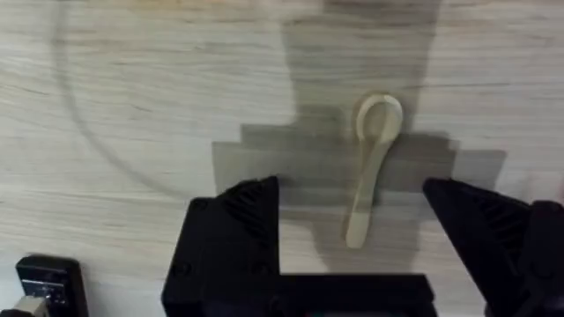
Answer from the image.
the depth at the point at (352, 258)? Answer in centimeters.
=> Approximately 24.2 cm
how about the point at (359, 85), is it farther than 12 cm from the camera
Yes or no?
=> Yes
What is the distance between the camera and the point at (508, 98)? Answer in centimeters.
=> Approximately 18.1 cm
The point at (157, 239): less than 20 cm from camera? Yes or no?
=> No
